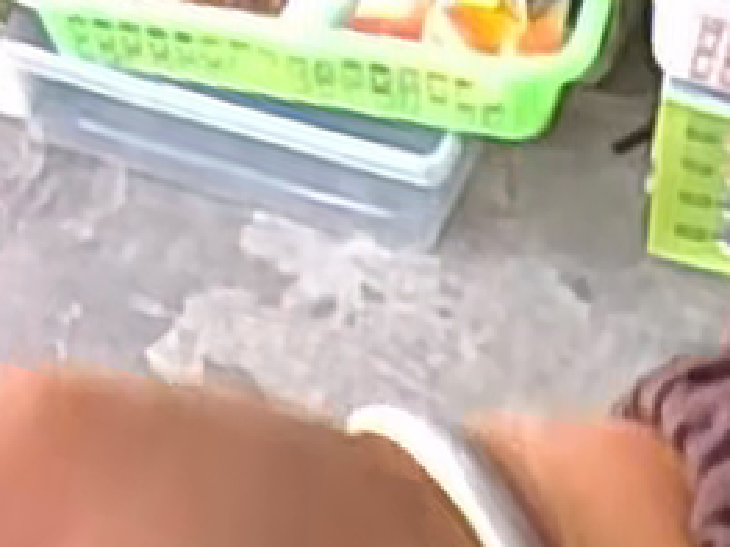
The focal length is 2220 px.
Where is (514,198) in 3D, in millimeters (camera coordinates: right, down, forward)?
(72, -36, 1062)

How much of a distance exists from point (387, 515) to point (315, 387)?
0.738m

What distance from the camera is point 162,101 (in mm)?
1023

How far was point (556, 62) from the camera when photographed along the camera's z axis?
95.6 cm

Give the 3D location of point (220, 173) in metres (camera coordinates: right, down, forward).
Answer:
(-0.070, -0.048, 1.070)

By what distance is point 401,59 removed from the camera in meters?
0.964

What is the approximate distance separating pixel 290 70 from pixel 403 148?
2.56 inches

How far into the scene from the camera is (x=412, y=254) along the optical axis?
3.415ft

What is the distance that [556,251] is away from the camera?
1.038 m

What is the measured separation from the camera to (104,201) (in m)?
1.066

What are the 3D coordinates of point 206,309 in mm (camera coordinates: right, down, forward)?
(-73, 17, 1022)

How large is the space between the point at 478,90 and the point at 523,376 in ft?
0.431

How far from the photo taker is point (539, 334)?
3.295 feet

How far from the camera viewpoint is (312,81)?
988 millimetres

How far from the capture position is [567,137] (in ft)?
3.469
